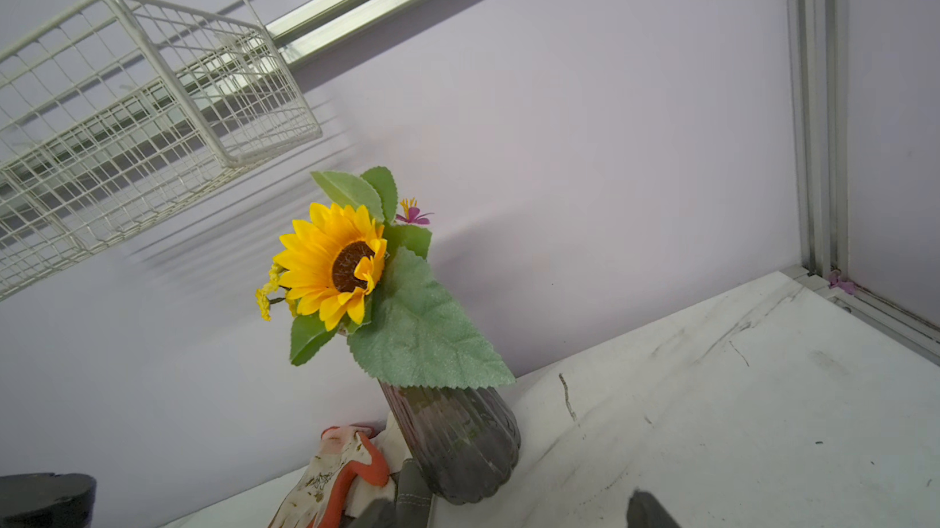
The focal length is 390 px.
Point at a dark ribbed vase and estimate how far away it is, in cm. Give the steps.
Position in the image: (458, 426)
Edge pixels: (410, 450), (507, 406)
Apparent size = √((507 − 410)² + (450 − 406)²) = 107 px
True size ≈ 9.5 cm
Distance = focal length × true size ÷ apparent size = 390 × 9.5 ÷ 107 = 34.6 cm
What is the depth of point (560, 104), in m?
0.379
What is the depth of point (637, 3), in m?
0.351
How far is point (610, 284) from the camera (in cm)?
46.3
